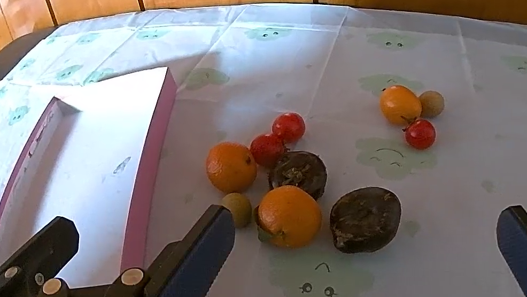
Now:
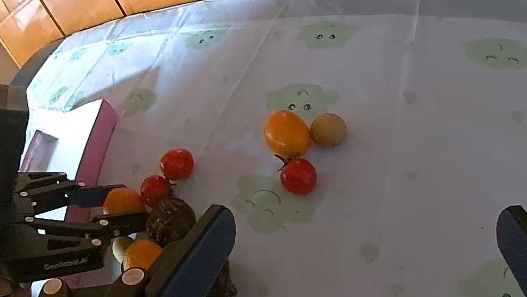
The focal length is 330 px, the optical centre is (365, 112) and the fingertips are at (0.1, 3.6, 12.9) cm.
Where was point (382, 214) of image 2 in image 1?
[487, 161]
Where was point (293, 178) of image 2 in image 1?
[420, 134]
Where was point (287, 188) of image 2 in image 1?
[412, 144]
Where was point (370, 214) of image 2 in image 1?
[479, 161]
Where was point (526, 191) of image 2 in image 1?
out of view
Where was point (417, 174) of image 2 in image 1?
[501, 135]
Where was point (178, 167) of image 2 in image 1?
[293, 128]
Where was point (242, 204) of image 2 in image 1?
[367, 159]
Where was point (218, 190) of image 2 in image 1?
[338, 150]
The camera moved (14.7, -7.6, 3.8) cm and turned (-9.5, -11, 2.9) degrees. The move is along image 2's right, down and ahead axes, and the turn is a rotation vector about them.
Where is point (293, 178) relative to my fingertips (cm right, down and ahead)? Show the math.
Match in image 1: (420, 134)
Lens distortion: small
With the camera's turn undone = (420, 134) rotated by (9.5, 11, -2.9) degrees = (488, 74)
Parallax in x = 488 − 293 = 195 px
Pixels from centre = 488 − 365 = 123 px
Depth = (focal length × move right − pixels from centre × move ahead) ÷ parallax = (330 × 14.7 − 123 × 3.8) ÷ 195 = (4851 − 467.4) ÷ 195 = 4383.6 ÷ 195 = 22.5 cm
Right of the camera ≈ -5.1 cm
Down from the camera ≈ 4.7 cm
Offset = (right, down, depth) − fingertips = (-5.1, 4.7, 22.5) − (0.1, 3.6, 12.9) = (-5.2, 1.1, 9.6) cm
Between the fingers? no
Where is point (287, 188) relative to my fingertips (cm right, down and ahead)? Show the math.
Match in image 1: (412, 144)
Lens distortion: small
With the camera's turn undone = (412, 144) rotated by (9.5, 11, -2.9) degrees = (480, 85)
Parallax in x = 480 − 287 = 193 px
Pixels from centre = 480 − 365 = 115 px
Depth = (focal length × move right − pixels from centre × move ahead) ÷ parallax = (330 × 14.7 − 115 × 3.8) ÷ 193 = (4851 − 437) ÷ 193 = 4414 ÷ 193 = 22.9 cm
Right of the camera ≈ -5.6 cm
Down from the camera ≈ 5.5 cm
Offset = (right, down, depth) − fingertips = (-5.6, 5.5, 22.9) − (0.1, 3.6, 12.9) = (-5.7, 1.9, 10.0) cm
Between the fingers? no
